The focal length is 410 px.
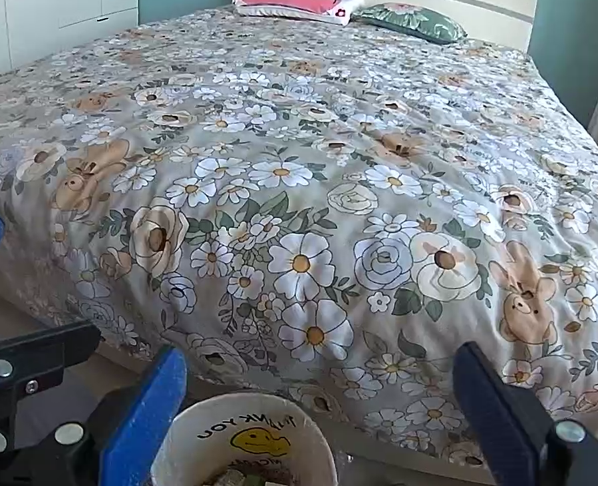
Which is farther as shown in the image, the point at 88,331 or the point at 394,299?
the point at 394,299

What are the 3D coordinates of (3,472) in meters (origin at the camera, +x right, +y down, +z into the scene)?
(-0.071, 0.054, 0.067)

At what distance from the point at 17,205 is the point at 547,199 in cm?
84.6

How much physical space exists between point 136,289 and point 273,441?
1.129 feet

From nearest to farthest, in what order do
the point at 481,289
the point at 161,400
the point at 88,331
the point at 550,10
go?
the point at 161,400
the point at 88,331
the point at 481,289
the point at 550,10

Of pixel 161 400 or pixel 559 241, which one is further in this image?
pixel 559 241

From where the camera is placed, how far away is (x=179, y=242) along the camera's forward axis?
1.517 ft

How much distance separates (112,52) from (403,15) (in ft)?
4.486

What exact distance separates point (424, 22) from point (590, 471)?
81.92 inches

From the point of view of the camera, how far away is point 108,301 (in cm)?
53.2

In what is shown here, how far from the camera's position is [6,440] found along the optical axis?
74 mm

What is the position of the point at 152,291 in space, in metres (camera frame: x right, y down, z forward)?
(-0.178, 0.058, 0.473)

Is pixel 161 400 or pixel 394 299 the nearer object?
pixel 161 400

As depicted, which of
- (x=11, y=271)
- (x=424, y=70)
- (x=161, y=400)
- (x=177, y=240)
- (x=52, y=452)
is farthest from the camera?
(x=424, y=70)

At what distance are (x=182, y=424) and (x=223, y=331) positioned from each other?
7.30 inches

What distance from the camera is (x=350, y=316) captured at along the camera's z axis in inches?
16.09

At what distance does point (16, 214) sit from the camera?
0.509 metres

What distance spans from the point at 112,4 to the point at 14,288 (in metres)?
2.550

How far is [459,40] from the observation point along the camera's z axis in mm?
1796

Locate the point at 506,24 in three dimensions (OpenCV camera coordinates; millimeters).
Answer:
(1143, -1224, 1830)

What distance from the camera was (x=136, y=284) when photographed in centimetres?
47.6

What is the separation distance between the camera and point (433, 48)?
5.264 ft

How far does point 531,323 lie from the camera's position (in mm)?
376
